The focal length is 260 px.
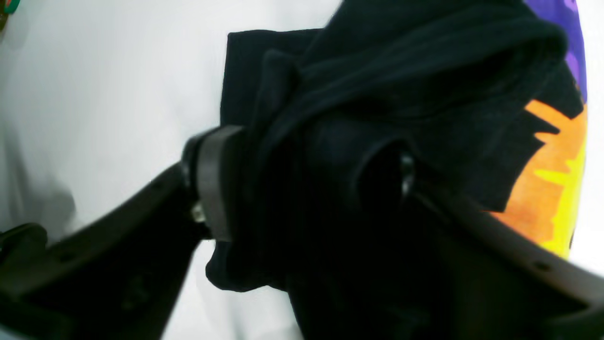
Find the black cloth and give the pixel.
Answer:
(378, 80)

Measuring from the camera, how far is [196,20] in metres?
0.220
